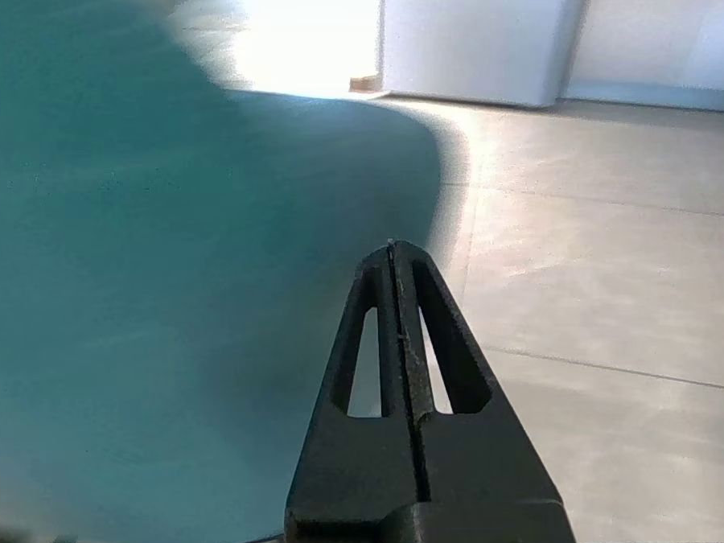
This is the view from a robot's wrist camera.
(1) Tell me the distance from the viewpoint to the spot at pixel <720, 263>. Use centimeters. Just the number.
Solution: 122
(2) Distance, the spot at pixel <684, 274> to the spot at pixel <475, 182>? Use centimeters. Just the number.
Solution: 57
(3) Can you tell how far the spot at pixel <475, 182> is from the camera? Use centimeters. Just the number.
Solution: 148
